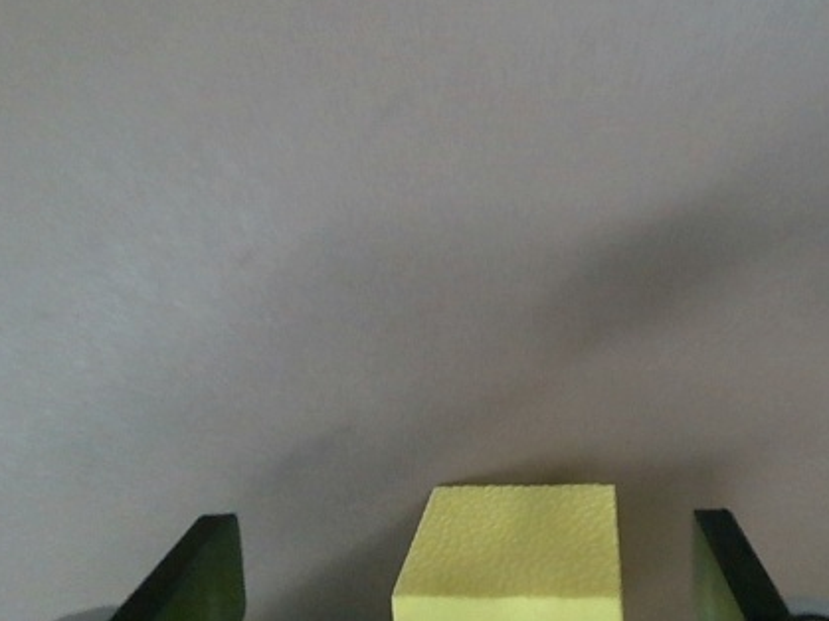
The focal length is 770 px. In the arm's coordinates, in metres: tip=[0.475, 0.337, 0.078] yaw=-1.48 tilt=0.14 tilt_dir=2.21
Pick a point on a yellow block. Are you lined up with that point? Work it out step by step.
Yellow block: at (507, 614)
Where the gripper would land: (511, 388)
Gap right in the image ≈ 0.006 m
Gap up in the image ≈ -0.030 m
Image right, in the arm's axes = (cos(yaw), sin(yaw)) = (cos(-1.48), sin(-1.48)) = (0.091, -0.996)
Image up, in the arm's axes = (-sin(yaw), cos(yaw)) = (0.996, 0.091)
Move = gap right * image right + gap up * image up = 0.006 * (0.091, -0.996) + (-0.030) * (0.996, 0.091) = (-0.029, -0.009) m
New position = tip + move = (0.475, 0.337) + (-0.029, -0.009) = (0.446, 0.328) m
Length of the move = sqrt((-0.029)^2 + (-0.009)^2) = 0.030 m
Lined up (within 0.02 m)? 0.030 >= 0.02, so no
